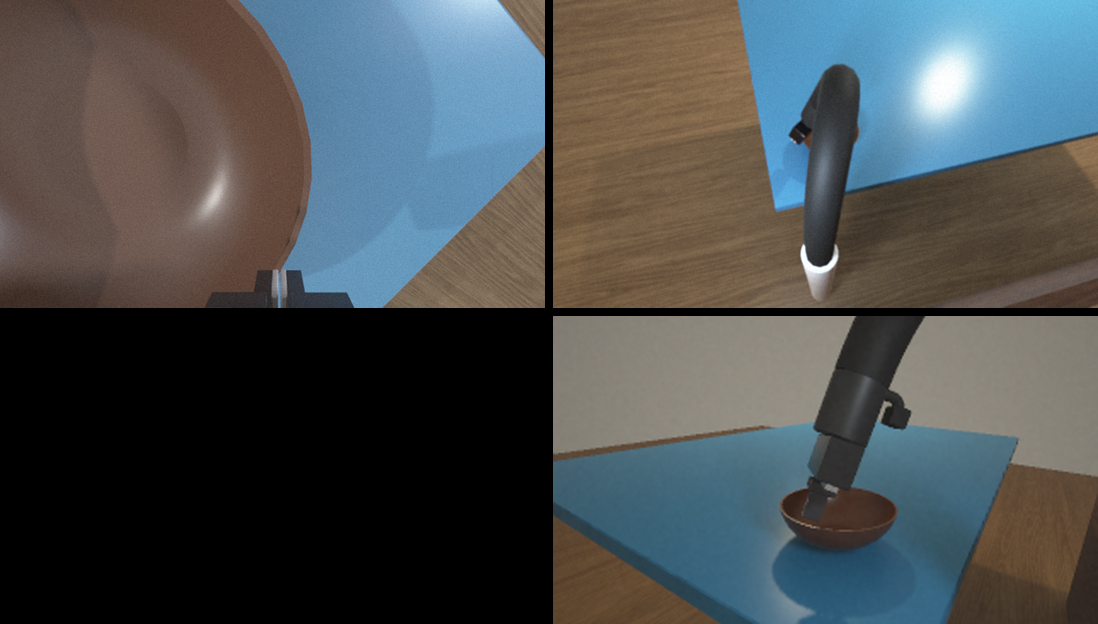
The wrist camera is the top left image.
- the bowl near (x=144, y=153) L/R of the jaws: Left
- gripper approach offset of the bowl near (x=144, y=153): 34 mm
